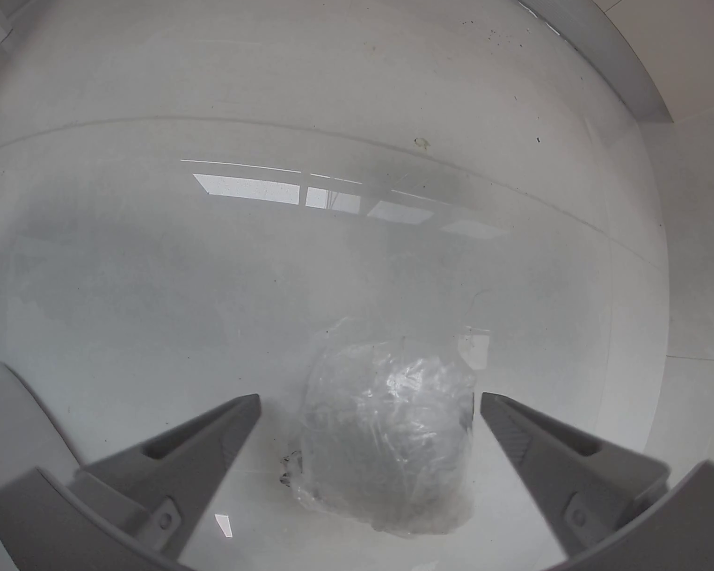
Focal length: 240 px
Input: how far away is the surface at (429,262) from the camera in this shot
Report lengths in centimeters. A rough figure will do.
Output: In this image, the depth of the surface at (429,262) is roughly 13 centimeters.
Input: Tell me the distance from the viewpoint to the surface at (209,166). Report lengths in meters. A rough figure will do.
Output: Along the camera's viewing axis, the surface at (209,166) is 0.10 meters out.
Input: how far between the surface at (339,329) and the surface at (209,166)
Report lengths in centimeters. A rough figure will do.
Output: Between the surface at (339,329) and the surface at (209,166), the distance is 10 centimeters.
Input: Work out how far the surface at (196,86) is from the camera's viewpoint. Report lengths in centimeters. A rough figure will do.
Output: Along the camera's viewing axis, the surface at (196,86) is 9 centimeters out.
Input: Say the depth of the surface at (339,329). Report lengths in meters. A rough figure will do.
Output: The surface at (339,329) lies at roughly 0.11 meters from the camera.
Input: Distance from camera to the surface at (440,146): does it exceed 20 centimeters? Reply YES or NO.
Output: NO
